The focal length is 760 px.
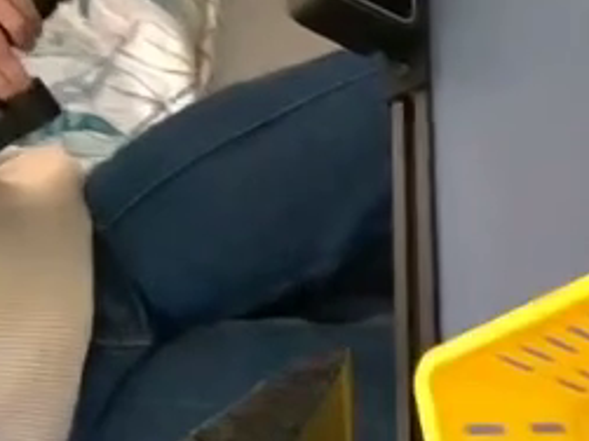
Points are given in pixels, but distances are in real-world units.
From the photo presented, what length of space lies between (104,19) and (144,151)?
132.4 centimetres

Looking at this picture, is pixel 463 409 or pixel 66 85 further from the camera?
pixel 66 85

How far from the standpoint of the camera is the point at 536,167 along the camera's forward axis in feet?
0.827

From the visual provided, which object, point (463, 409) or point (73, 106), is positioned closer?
point (463, 409)

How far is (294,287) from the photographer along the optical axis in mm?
604

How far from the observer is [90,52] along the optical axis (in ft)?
6.158

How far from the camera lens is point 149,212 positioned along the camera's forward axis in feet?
2.144

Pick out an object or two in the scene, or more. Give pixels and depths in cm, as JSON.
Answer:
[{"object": "seated person", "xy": [141, 221], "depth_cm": 65.6}]

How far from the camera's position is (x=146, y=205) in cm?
65.7

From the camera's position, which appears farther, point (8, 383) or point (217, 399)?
point (8, 383)

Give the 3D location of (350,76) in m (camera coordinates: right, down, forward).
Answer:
(0.045, -0.109, 0.585)

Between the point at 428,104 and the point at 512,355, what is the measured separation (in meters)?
0.139

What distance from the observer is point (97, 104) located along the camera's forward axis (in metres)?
1.874

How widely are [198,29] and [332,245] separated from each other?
158.6 centimetres

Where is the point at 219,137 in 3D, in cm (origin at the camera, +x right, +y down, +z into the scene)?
(-5.7, -6.6, 63.4)

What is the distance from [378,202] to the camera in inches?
22.28

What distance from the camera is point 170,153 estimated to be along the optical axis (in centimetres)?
66.2

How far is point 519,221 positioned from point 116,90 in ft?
5.727
